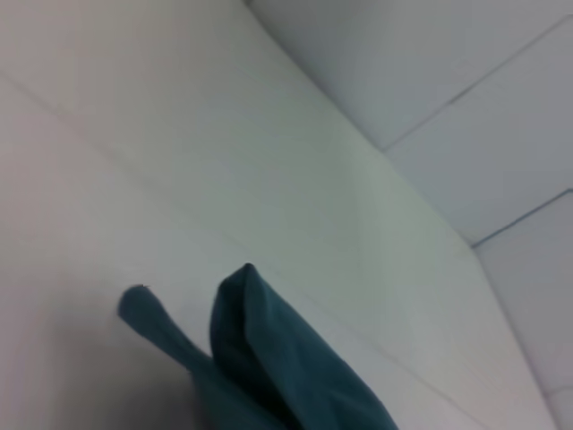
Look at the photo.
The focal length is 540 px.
**Question:** What distance separates the point at column 35, row 159 from the camera?
**Answer:** Approx. 32.2 centimetres

**Question:** Which object lies further away from the lens, the point at column 423, row 231 or the point at column 543, row 245?
**Answer:** The point at column 543, row 245

**Question:** Checking: how far is the point at column 518, row 280 from my camera right now?
**Answer:** Approx. 120.2 centimetres

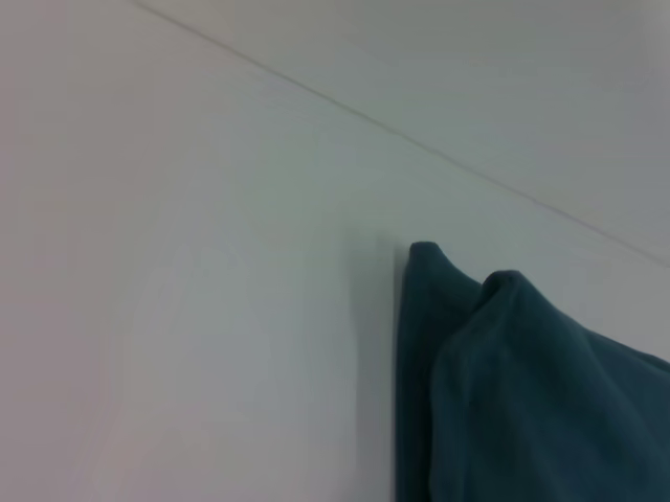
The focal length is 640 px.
**Question:** What distance separates the point at column 343, row 169 from the camera?
**Answer:** Approx. 32.1 centimetres

**Question:** Which object lies further away from the lens, the point at column 403, row 55 or the point at column 552, row 463?
**Answer:** The point at column 403, row 55

**Question:** Checking: how far is the point at column 392, row 363 from my camera right now?
**Answer:** Approx. 26.5 centimetres

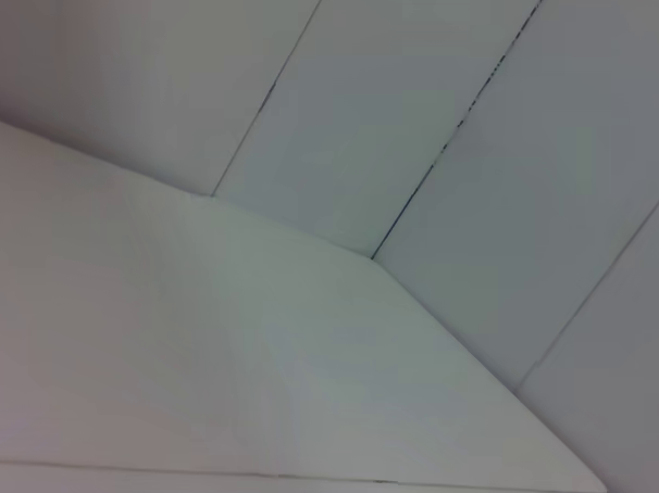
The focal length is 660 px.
**Question:** What distance separates the point at column 328, row 250 from the camera?
**Answer:** Approx. 117.2 centimetres

**Question:** Which object lies further away from the lens, the point at column 146, row 329 or the point at column 268, row 288?
**Answer:** The point at column 268, row 288

**Question:** Checking: how far is the point at column 633, row 32 from my camera right now?
**Answer:** Approx. 103.7 centimetres

